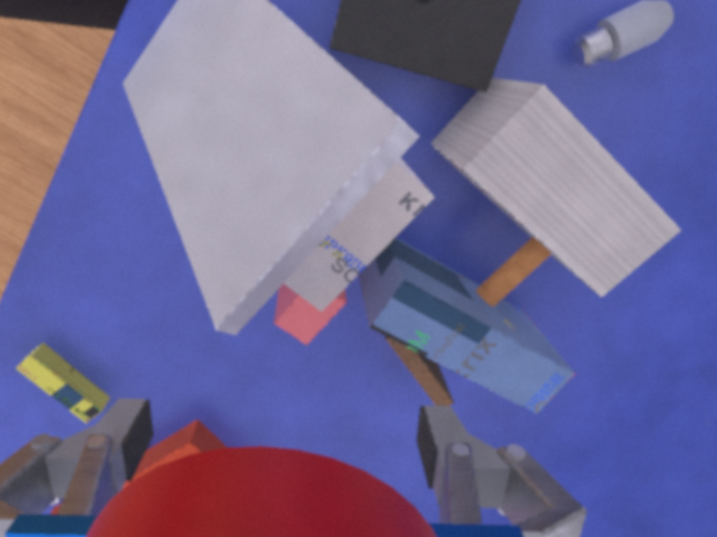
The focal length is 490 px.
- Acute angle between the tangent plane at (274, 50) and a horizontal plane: 58 deg
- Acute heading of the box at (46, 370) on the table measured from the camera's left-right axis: 53 deg
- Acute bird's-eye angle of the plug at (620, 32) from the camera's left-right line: 24 deg
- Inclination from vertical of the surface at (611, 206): 90 deg
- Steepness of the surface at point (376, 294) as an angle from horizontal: 90 deg
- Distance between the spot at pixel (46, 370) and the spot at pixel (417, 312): 22.4 centimetres
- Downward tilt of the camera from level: 65 deg
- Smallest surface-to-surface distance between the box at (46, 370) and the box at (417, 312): 18.3 centimetres
